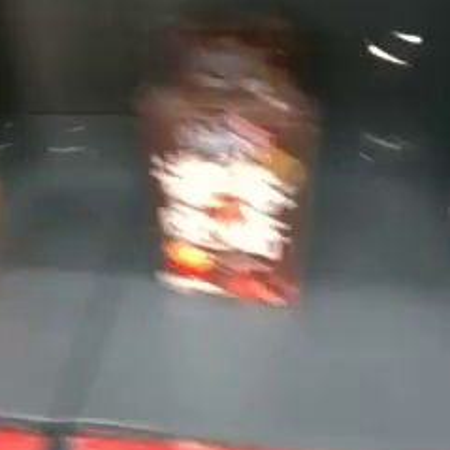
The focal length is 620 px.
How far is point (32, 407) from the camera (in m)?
0.39
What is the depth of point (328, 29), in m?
0.51
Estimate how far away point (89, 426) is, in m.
0.37
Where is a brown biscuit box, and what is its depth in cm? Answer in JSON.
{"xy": [230, 113], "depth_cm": 36.9}
